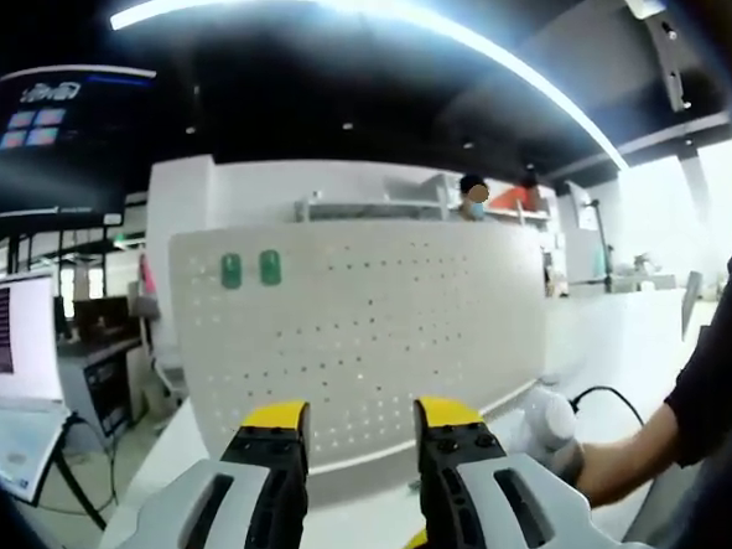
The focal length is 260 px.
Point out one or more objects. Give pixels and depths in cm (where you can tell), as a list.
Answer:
- white perforated mounting plate (367, 322): 36.2 cm
- black cable (601, 388)

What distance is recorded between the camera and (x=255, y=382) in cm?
30.2

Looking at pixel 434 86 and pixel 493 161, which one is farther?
pixel 493 161

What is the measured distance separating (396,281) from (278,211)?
99.91 inches

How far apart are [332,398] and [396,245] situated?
0.782 ft

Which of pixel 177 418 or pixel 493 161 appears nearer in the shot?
pixel 177 418

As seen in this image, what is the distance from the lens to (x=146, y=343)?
1770mm

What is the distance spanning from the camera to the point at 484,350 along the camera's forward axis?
17.35 inches

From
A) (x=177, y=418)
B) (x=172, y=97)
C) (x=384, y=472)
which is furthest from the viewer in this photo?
(x=172, y=97)

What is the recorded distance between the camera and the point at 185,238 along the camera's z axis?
28.0cm

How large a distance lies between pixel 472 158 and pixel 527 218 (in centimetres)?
139.7

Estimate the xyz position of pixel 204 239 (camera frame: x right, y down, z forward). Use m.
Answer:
(-0.205, -0.045, 0.290)

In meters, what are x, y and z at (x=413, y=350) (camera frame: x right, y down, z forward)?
(0.072, 0.115, 0.385)

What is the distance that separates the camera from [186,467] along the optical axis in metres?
0.274

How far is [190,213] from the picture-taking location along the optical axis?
2153 millimetres

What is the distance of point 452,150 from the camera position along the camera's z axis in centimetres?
296.4

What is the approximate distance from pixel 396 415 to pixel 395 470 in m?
0.091

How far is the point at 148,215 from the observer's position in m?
1.990
